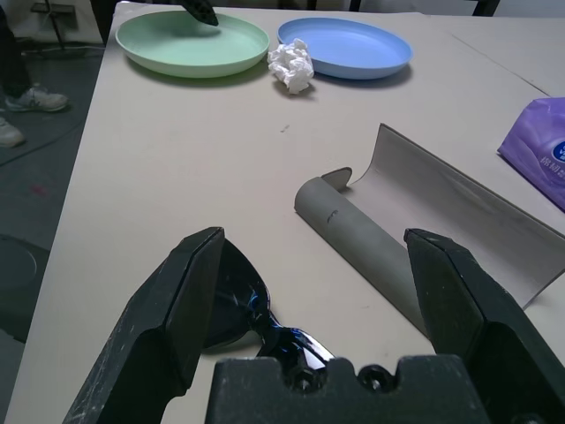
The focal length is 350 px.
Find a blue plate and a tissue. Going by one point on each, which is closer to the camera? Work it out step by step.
Blue plate: at (348, 49), depth ≈ 50.7 cm
Tissue: at (289, 61), depth ≈ 39.4 cm
Comparison: 39.4 < 50.7
Closer to the camera: tissue
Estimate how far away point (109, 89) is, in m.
0.36
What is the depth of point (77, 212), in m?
0.24
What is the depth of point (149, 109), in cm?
34.0
